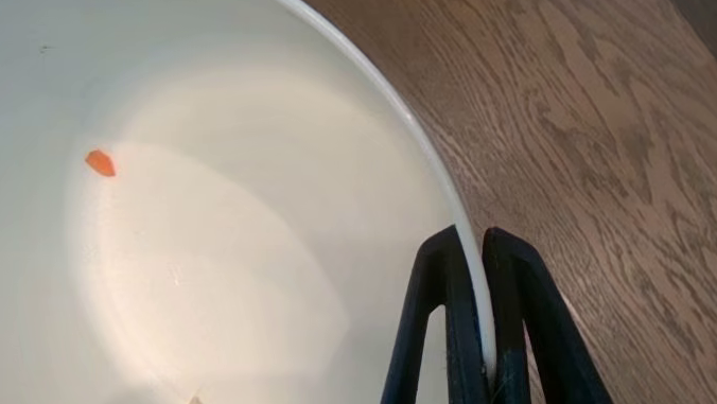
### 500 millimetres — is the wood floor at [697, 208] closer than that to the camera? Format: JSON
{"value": false}

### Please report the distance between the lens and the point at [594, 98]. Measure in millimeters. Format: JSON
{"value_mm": 712}

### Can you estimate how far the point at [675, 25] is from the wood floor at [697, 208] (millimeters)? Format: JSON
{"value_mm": 203}

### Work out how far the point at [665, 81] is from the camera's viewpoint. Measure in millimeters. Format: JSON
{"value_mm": 712}

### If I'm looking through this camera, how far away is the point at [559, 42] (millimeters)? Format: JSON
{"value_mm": 731}

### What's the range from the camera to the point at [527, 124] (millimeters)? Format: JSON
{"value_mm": 709}

